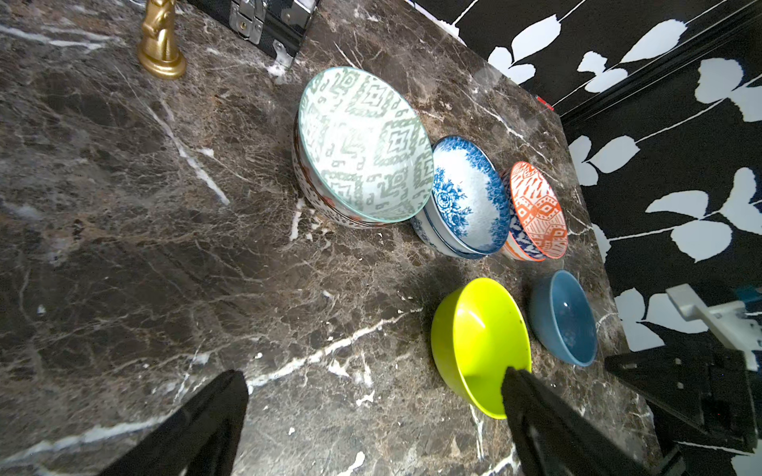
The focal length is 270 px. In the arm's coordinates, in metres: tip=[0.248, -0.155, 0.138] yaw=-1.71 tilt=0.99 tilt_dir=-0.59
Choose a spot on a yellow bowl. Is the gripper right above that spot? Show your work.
Yellow bowl: at (478, 338)
Where the gripper would land: (279, 364)
Error right in the picture ≈ 0.206 m
Error up in the picture ≈ 0.018 m
Picture right, in the arm's axes = (cos(yaw), sin(yaw)) = (cos(-1.71), sin(-1.71)) = (-0.139, -0.990)
Picture up, in the arm's axes = (-sin(yaw), cos(yaw)) = (0.990, -0.139)
Move = error right × picture right + error up × picture up = 0.206 × (-0.139, -0.990) + 0.018 × (0.990, -0.139) = (-0.011, -0.206) m
Goal = tip + move = (0.248, -0.155) + (-0.011, -0.206) = (0.237, -0.361) m
Distance to move = √((-0.011)² + (-0.206)²) = 0.206 m
Lined up (within 0.02 m)? 0.206 ≥ 0.02, so no
